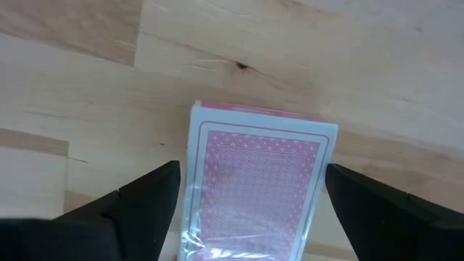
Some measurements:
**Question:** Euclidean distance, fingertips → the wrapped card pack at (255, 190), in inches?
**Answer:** That's about 0.4 inches.

